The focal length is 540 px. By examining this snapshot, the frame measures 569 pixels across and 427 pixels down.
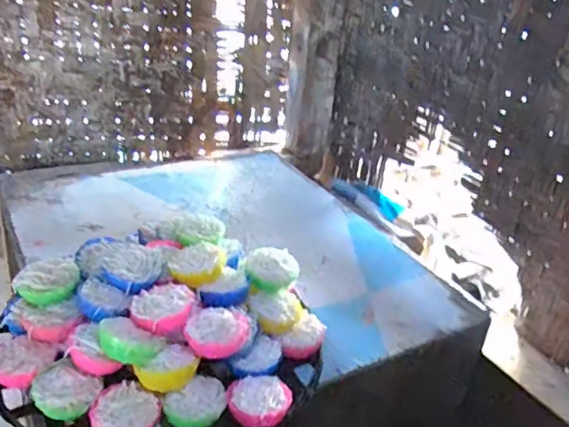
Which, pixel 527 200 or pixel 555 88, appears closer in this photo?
pixel 555 88

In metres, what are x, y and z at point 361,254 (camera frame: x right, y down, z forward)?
(0.117, 0.062, 0.824)

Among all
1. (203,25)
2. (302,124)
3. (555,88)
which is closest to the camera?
(555,88)

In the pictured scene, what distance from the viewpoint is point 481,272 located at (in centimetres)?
106.7

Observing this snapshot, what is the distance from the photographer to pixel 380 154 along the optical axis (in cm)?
123.1

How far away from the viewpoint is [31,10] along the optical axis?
3.365 ft

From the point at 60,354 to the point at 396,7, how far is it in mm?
888

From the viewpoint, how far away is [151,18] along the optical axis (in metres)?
1.131

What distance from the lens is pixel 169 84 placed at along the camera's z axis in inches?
47.63

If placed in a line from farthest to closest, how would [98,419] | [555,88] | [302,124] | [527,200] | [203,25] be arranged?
[302,124], [203,25], [527,200], [555,88], [98,419]

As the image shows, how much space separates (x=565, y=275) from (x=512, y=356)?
0.507 feet

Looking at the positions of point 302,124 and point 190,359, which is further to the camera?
point 302,124

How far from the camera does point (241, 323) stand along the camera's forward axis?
1.727 ft

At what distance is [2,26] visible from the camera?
3.344 feet

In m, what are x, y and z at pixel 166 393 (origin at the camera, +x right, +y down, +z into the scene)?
(-0.111, 0.168, 0.502)

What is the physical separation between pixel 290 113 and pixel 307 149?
0.098 meters

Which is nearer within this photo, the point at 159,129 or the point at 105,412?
the point at 105,412

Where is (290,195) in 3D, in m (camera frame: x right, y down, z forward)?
(0.010, -0.034, 0.993)

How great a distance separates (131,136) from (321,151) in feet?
1.516

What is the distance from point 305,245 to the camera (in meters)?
0.837

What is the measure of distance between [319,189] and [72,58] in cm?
57.7

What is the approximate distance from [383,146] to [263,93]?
321 mm

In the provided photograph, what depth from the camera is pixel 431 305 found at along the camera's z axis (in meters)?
0.722
